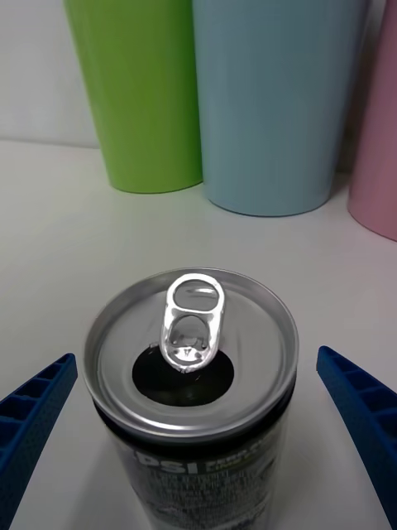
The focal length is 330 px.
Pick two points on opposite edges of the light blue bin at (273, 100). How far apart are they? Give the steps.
Physical span ~ 13.5 cm
Opposite edges: (199, 108), (346, 108)
Apparent span = 346 - 199 = 147 px
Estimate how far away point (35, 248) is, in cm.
32.0
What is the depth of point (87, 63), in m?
0.34
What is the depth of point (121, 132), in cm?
36.7
